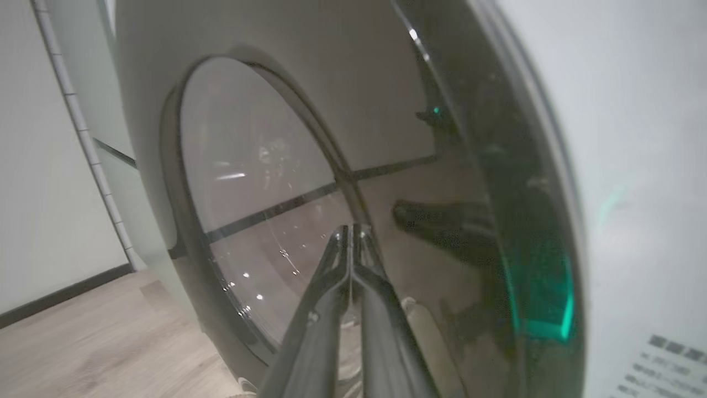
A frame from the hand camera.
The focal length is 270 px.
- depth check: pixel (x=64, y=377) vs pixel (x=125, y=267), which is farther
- Pixel (x=125, y=267)
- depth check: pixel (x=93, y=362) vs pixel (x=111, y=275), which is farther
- Pixel (x=111, y=275)
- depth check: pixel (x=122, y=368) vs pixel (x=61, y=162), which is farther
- Pixel (x=61, y=162)
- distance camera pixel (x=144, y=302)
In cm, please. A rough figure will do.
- Around 85cm
